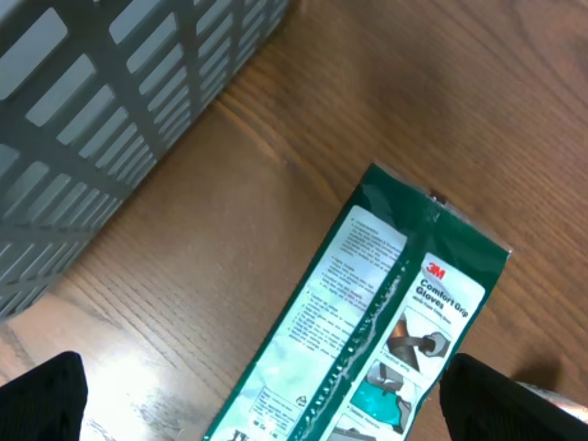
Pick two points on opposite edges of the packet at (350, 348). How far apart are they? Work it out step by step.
Actual span ≈ 12.9 cm
Endpoints: (284, 308), (426, 394)
Span in the image = √((426 - 284)² + (394 - 308)²) = 166 px
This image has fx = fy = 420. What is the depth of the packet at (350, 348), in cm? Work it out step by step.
Depth = focal length · actual span / span in the image = 420 · 12.9 / 166 = 32.6 cm
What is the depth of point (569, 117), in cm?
36.3
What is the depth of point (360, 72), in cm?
35.7
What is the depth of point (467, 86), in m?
0.361
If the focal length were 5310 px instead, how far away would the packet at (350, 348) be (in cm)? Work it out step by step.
Depth = focal length · actual span / span in the image = 5310 · 12.9 / 166 = 412.6 cm
